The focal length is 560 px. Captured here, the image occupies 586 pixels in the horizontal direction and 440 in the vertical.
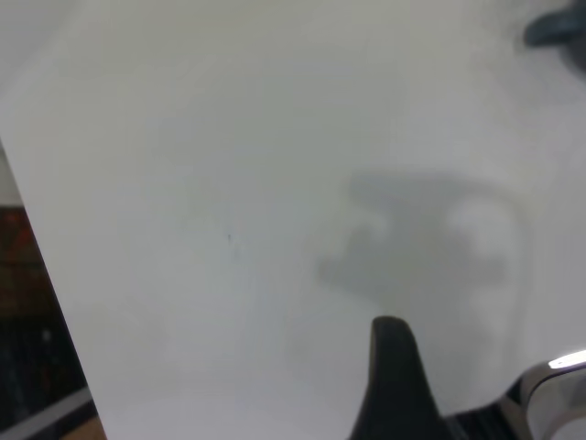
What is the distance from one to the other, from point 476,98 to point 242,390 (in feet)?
1.206

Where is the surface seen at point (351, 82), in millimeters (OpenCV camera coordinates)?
(49, -135, 529)

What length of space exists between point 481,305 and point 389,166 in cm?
15.3

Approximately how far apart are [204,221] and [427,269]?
0.229m

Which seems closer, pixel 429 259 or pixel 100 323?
pixel 429 259

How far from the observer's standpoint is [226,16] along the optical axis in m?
0.555

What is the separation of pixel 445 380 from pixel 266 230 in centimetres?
22.3

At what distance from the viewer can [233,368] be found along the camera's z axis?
585 millimetres

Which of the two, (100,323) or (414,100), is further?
(100,323)

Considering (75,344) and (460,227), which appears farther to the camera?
(75,344)

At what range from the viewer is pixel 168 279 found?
1.954 feet

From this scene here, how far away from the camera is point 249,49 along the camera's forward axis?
1.810 ft

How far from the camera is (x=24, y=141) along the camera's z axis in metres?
0.626

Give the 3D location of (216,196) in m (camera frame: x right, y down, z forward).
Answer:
(-0.085, -0.031, 0.574)

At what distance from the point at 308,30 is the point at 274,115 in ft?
0.281

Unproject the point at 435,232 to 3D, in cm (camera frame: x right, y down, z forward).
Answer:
(12.6, 0.5, 52.1)

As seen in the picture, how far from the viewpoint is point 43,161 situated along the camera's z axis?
62.2 centimetres

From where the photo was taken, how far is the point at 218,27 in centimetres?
55.8

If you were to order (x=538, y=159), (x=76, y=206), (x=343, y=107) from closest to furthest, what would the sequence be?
(x=538, y=159)
(x=343, y=107)
(x=76, y=206)

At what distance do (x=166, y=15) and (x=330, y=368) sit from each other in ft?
1.286

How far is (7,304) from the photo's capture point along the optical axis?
1528 millimetres

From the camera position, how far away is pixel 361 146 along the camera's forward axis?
0.532 meters

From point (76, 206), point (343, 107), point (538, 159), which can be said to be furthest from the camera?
point (76, 206)
